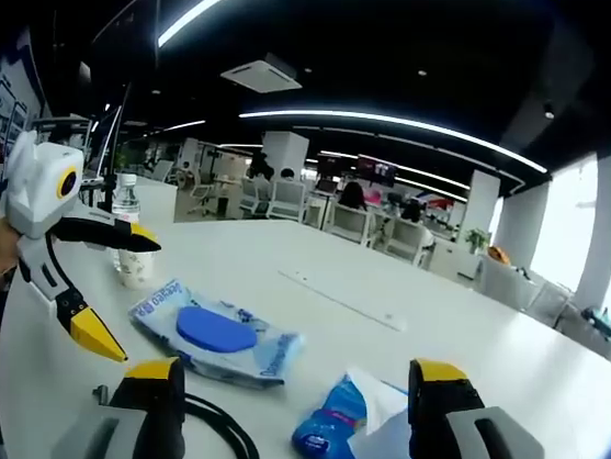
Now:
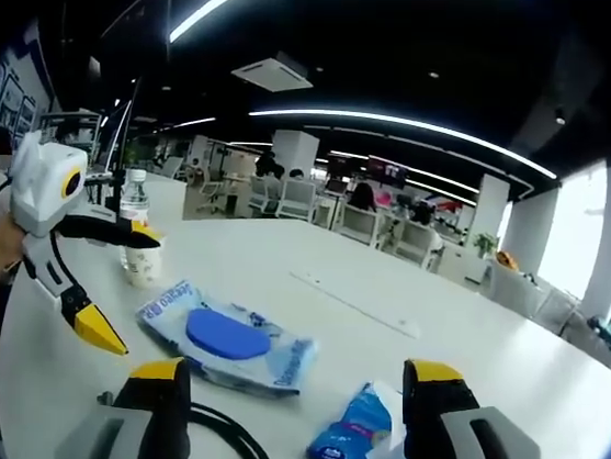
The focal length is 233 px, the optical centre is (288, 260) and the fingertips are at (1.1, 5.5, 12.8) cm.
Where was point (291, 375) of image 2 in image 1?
[276, 367]
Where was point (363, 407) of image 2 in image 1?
[344, 396]
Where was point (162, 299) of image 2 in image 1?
[154, 298]
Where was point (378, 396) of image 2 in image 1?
[354, 383]
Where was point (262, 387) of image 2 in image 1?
[249, 377]
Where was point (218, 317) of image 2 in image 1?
[208, 314]
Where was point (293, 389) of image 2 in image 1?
[278, 379]
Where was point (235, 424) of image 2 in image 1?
[224, 414]
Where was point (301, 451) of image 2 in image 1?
[286, 439]
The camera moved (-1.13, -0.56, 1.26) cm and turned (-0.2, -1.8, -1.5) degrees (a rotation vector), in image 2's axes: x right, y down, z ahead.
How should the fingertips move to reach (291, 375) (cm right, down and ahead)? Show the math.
In image 1: (276, 367)
Lens distortion: too large to triangulate
Depth ≈ 21.7 cm
Right of the camera ≈ 0.3 cm
Down from the camera ≈ 11.7 cm
Offset = (right, down, depth) - fingertips = (0.3, 11.7, 21.7) - (1.1, 5.5, 12.8) = (-0.8, 6.2, 8.9) cm
Between the fingers? no
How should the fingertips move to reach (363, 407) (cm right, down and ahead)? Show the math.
In image 1: (344, 396)
Lens distortion: too large to triangulate
Depth ≈ 15.3 cm
Right of the camera ≈ 6.1 cm
Down from the camera ≈ 11.8 cm
Offset = (right, down, depth) - fingertips = (6.1, 11.8, 15.3) - (1.1, 5.5, 12.8) = (5.0, 6.3, 2.5) cm
Between the fingers? no
